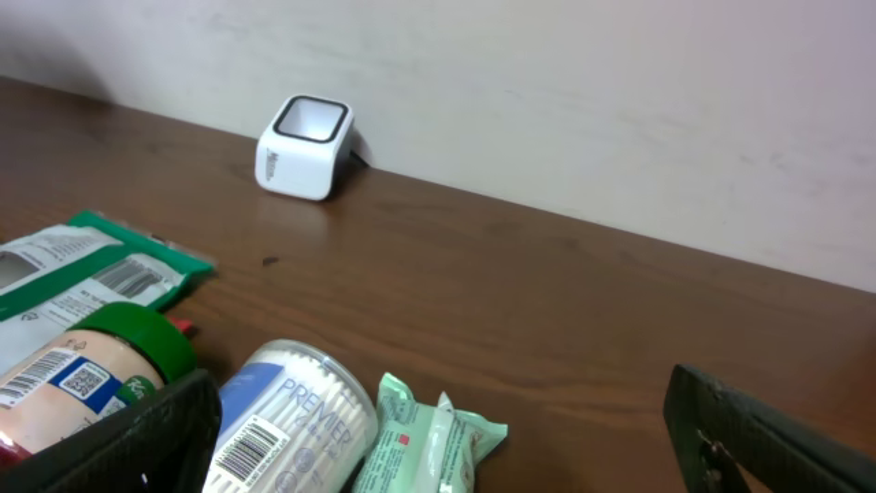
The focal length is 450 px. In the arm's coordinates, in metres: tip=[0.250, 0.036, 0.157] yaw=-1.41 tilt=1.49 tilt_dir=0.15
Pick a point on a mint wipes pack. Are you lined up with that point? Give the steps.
Mint wipes pack: pixel (440, 438)
Going straight down, the gripper lands: below the image
Offset right in the image ≈ 0.023 m
Offset up in the image ≈ 0.094 m
Image right, in the arm's axes = (cos(yaw), sin(yaw)) = (cos(-1.41), sin(-1.41)) = (0.160, -0.987)
Image up, in the arm's axes = (-sin(yaw), cos(yaw)) = (0.987, 0.160)
Move = offset right × image right + offset up × image up = 0.023 × (0.160, -0.987) + 0.094 × (0.987, 0.160) = (0.096, -0.008) m
New position = tip + move = (0.250, 0.036) + (0.096, -0.008) = (0.346, 0.028) m
Length of the move = √(0.096² + (-0.008)²) = 0.096 m
Lined up (within 0.02 m)? 0.096 ≥ 0.02, so no
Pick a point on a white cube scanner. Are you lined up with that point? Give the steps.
White cube scanner: pixel (303, 151)
Going straight down, the gripper lands: below the image
Offset right in the image ≈ -0.135 m
Offset up in the image ≈ 0.409 m
Image right, in the arm's axes = (cos(yaw), sin(yaw)) = (cos(-1.41), sin(-1.41)) = (0.160, -0.987)
Image up, in the arm's axes = (-sin(yaw), cos(yaw)) = (0.987, 0.160)
Move = offset right × image right + offset up × image up = -0.135 × (0.160, -0.987) + 0.409 × (0.987, 0.160) = (0.382, 0.199) m
New position = tip + move = (0.250, 0.036) + (0.382, 0.199) = (0.632, 0.235) m
Length of the move = √(0.382² + 0.199²) = 0.431 m
Lined up (within 0.02 m)? 0.431 ≥ 0.02, so no
